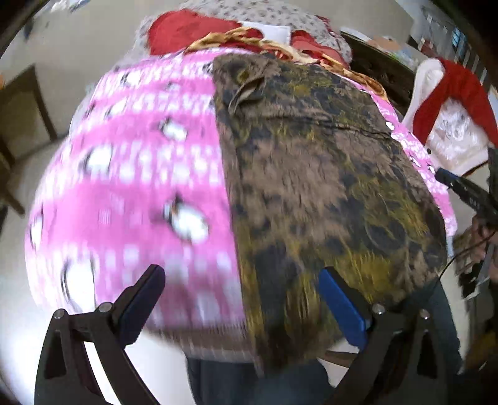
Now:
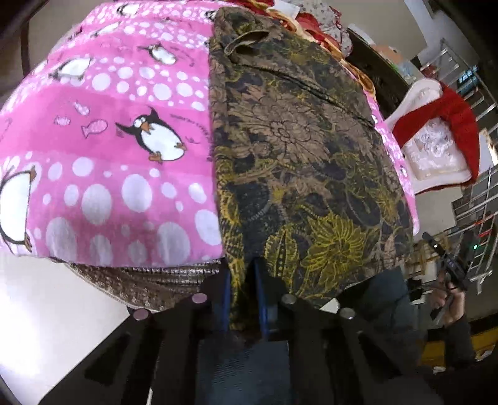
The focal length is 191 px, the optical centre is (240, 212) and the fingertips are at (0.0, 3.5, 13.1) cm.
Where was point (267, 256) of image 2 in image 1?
[288, 309]
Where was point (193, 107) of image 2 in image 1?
[210, 181]
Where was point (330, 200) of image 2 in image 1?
[348, 240]
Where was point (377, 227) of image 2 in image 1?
[403, 248]
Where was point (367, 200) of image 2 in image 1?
[390, 225]
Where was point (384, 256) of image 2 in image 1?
[414, 274]
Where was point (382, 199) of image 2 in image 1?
[406, 217]
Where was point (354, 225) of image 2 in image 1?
[376, 256]
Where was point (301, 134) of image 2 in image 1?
[315, 178]
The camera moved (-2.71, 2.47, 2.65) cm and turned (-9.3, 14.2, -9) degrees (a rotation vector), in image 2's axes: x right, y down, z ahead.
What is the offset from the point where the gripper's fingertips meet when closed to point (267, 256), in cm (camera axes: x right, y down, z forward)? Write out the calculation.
Same point in image 1: (288, 309)
Lens distortion: too large to triangulate
Estimated depth ~ 12.8 cm
Right of the camera = (x - centre x) * depth / focal length = (267 - 240) * 12.8 / 191 = 1.8 cm
Down from the camera = (y - centre y) * depth / focal length = (256 - 212) * 12.8 / 191 = 2.9 cm
From the fingertips = (right, down, depth) - fingertips = (1.8, 2.9, 12.8) - (0.0, 3.5, 13.1) = (1.8, -0.6, -0.3) cm
Between the fingers? yes
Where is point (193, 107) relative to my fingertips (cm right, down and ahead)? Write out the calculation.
Same point in image 1: (210, 181)
Lens distortion: too large to triangulate
Estimated depth ~ 14.9 cm
Right of the camera ~ -4.3 cm
Down from the camera ~ -9.5 cm
From the fingertips = (right, down, depth) - fingertips = (-4.3, -9.5, 14.9) - (0.0, 3.5, 13.1) = (-4.3, -13.0, 1.8) cm
Between the fingers? no
